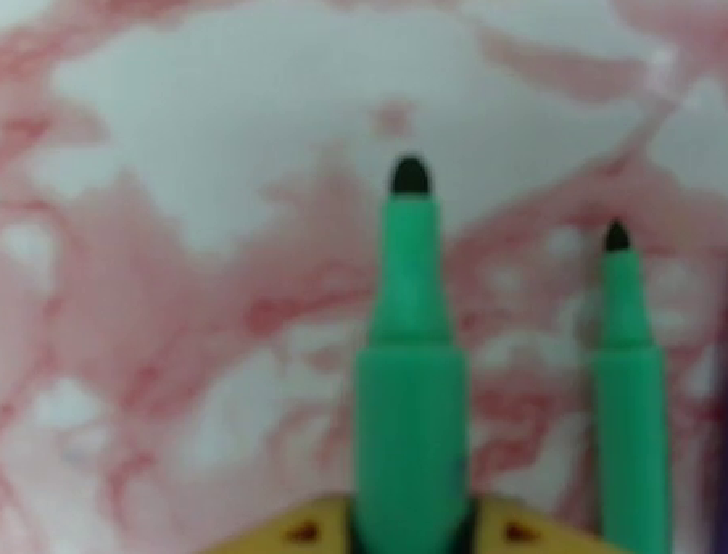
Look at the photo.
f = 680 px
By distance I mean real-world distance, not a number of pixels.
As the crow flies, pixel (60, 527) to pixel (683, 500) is 0.140 metres.
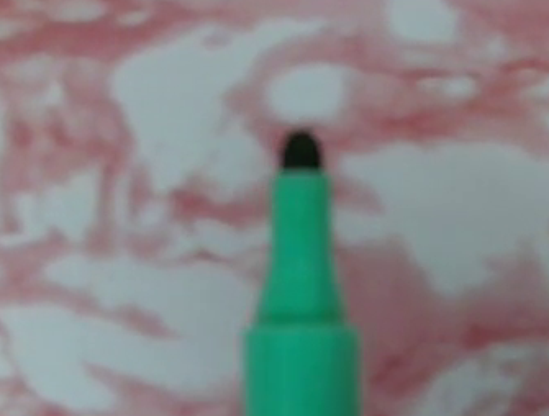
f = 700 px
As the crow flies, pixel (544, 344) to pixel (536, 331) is 0.005 metres.
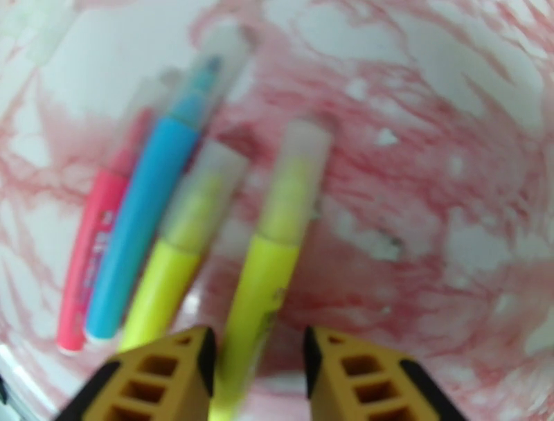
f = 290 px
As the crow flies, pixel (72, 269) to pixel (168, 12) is 0.115 metres.
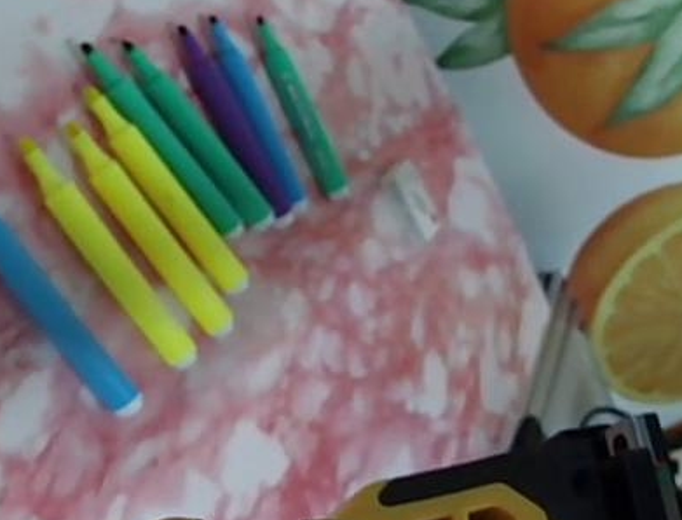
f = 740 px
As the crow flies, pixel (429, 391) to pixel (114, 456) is 0.264 metres.
